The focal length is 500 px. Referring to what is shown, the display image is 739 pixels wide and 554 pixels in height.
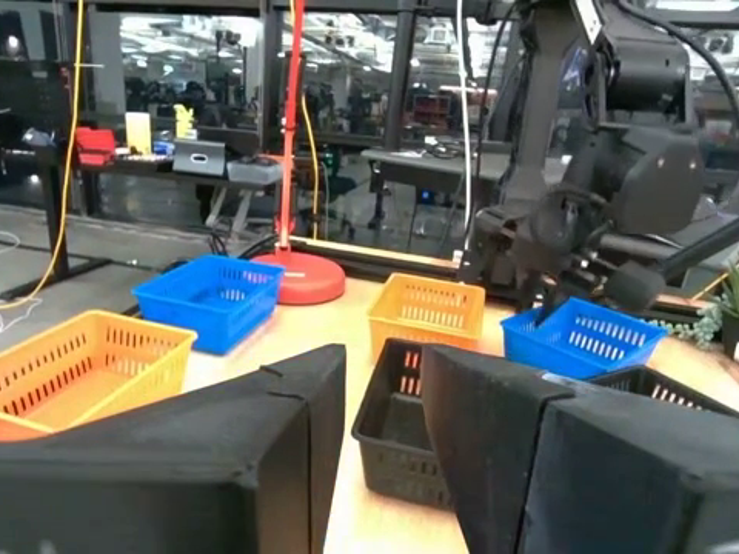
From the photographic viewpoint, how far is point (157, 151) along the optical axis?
202.8 cm

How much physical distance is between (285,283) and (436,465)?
376mm

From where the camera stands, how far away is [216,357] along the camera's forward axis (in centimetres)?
49.5

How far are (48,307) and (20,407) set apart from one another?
6.917ft

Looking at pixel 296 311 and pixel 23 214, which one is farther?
pixel 23 214

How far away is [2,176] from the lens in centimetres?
324.8

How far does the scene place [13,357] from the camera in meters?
0.364

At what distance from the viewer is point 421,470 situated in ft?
1.064

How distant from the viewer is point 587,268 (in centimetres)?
48.9

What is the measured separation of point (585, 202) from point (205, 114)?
2608mm

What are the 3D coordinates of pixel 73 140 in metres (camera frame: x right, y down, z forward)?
(-1.130, -0.519, 1.826)

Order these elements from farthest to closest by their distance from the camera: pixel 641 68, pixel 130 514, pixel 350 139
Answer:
pixel 350 139 → pixel 641 68 → pixel 130 514

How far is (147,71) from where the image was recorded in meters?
2.771

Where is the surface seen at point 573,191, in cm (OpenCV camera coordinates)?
(17.9, -7.5, 45.2)

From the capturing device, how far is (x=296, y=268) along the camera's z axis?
699 mm

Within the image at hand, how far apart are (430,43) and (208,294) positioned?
2123 millimetres

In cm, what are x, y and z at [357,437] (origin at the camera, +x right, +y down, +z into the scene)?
(-0.8, 10.6, 32.7)

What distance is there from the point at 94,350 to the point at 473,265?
512 mm

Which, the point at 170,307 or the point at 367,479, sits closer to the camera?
the point at 367,479

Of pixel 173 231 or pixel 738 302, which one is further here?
pixel 173 231

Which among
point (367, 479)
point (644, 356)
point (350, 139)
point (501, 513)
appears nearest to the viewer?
point (501, 513)

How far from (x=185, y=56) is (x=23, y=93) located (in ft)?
3.851

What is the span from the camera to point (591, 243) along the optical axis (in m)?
0.438
